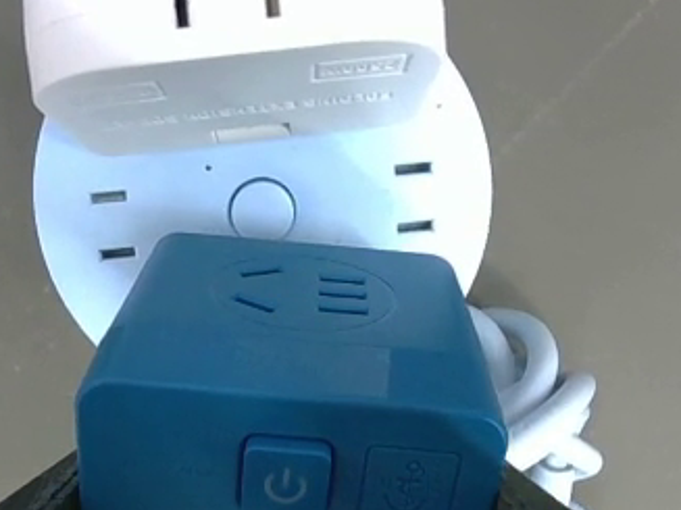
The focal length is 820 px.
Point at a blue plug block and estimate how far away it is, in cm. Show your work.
Pixel: (294, 431)
Opposite edges: (79, 450), (496, 489)
Apparent size = √((496 - 79)² + (489 - 450)²) = 419 px
True size ≈ 5.7 cm
Distance = focal length × true size / apparent size = 820 × 5.7 / 419 = 11.2 cm
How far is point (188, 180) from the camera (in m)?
0.173
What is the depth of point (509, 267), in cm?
21.6
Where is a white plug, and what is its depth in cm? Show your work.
Pixel: (303, 32)
Opposite edges: (30, 64), (442, 18)
Apparent size = √((442 - 30)² + (64 - 18)²) = 415 px
True size ≈ 6.0 cm
Distance = focal length × true size / apparent size = 820 × 6.0 / 415 = 11.9 cm
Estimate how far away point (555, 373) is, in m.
0.192
